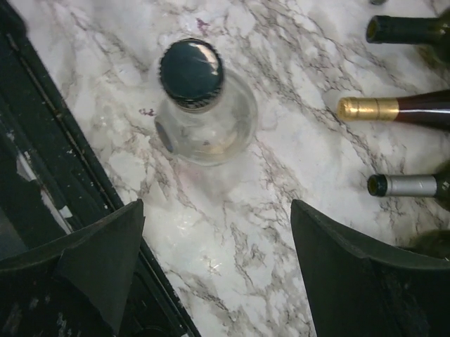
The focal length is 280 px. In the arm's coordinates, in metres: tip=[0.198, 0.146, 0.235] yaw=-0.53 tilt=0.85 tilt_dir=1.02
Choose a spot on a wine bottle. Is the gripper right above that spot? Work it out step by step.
Wine bottle: at (430, 31)
Where the gripper would land: (220, 182)
Error right in the image ≈ 0.240 m
Error up in the image ≈ 0.170 m
Image right, in the arm's axes = (cos(yaw), sin(yaw)) = (cos(-0.53), sin(-0.53)) = (0.863, -0.506)
Image up, in the arm's axes = (-sin(yaw), cos(yaw)) = (0.506, 0.863)
Move = error right × image right + error up × image up = 0.240 × (0.863, -0.506) + 0.170 × (0.506, 0.863) = (0.293, 0.025) m
Goal = tip + move = (0.198, 0.146) + (0.293, 0.025) = (0.491, 0.171) m
Distance to move = √(0.293² + 0.025²) = 0.294 m
Lined up (within 0.02 m)? 0.294 ≥ 0.02, so no
